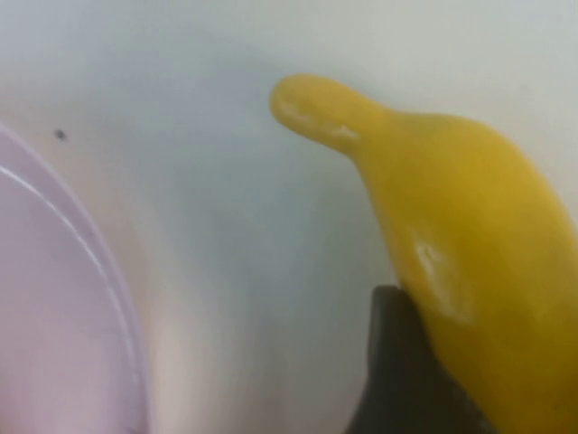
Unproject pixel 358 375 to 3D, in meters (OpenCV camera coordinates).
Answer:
(0.020, 0.042, 0.157)

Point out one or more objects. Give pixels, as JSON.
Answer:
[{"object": "banana", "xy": [461, 235]}]

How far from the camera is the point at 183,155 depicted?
0.559 ft

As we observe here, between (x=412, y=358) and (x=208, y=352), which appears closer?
(x=412, y=358)

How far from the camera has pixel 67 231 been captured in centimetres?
17.7

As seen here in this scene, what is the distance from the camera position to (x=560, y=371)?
10.2cm

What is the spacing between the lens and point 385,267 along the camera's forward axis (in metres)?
0.160

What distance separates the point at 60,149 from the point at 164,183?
0.037 meters

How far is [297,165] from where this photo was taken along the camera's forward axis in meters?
0.165

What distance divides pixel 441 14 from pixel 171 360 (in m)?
0.131

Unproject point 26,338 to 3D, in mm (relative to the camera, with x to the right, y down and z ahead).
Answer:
(-83, 35, 176)

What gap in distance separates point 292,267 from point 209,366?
0.127 ft

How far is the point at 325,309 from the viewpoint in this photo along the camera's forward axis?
16.0 centimetres

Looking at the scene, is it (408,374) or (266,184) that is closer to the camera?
(408,374)

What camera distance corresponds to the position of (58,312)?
175 millimetres

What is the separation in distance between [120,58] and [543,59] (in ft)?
0.425

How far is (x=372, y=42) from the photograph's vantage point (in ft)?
0.544
